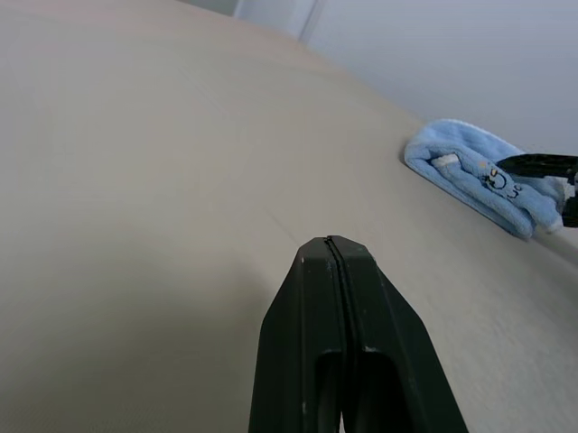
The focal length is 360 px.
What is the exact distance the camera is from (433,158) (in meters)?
0.375

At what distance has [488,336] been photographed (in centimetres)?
19.2

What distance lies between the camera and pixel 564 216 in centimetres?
34.1

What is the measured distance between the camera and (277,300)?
7.2cm

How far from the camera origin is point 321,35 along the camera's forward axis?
0.852 metres

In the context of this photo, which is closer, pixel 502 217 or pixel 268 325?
pixel 268 325

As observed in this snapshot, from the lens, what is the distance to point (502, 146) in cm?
39.7

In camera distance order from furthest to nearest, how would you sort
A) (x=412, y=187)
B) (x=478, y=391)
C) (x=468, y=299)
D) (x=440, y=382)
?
(x=412, y=187), (x=468, y=299), (x=478, y=391), (x=440, y=382)

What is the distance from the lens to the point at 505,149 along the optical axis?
395 millimetres

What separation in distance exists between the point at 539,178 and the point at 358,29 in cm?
61.3

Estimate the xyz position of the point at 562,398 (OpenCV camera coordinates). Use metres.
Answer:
(0.141, 0.094, 0.182)

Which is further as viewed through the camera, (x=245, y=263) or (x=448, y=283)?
(x=448, y=283)

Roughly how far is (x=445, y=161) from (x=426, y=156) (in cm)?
2.0

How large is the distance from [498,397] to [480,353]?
0.076 ft

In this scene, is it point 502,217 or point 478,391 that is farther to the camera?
point 502,217

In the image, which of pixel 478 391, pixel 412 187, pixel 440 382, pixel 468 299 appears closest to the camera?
pixel 440 382

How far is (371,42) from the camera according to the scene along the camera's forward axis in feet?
2.648

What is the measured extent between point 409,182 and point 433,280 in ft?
0.506

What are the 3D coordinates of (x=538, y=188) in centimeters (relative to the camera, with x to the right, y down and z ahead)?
(24.8, -2.9, 35.0)

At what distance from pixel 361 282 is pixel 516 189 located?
349 mm

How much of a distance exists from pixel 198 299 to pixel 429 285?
0.138m

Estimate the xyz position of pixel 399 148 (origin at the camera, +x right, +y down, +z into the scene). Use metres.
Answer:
(0.130, -0.082, 0.420)

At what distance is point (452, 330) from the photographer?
0.599 ft
